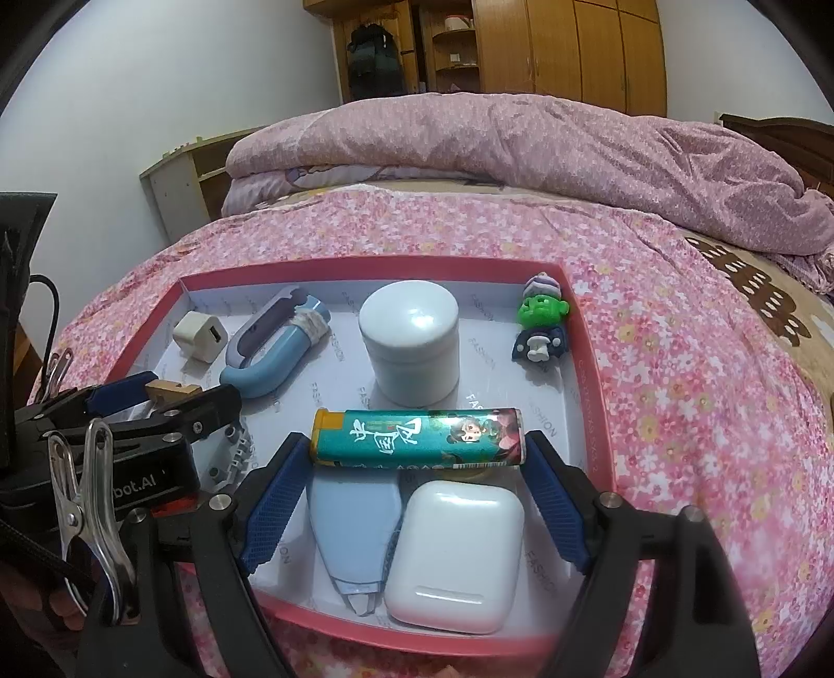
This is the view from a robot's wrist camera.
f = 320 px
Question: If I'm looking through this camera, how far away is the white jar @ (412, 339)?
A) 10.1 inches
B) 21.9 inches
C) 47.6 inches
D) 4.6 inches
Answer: D)

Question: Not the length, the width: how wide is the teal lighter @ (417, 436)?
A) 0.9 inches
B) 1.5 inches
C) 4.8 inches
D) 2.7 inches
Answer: A)

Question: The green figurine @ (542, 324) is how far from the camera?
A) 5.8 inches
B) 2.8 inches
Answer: A)

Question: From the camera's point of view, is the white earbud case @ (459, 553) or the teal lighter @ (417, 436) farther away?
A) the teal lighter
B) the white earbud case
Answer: A)

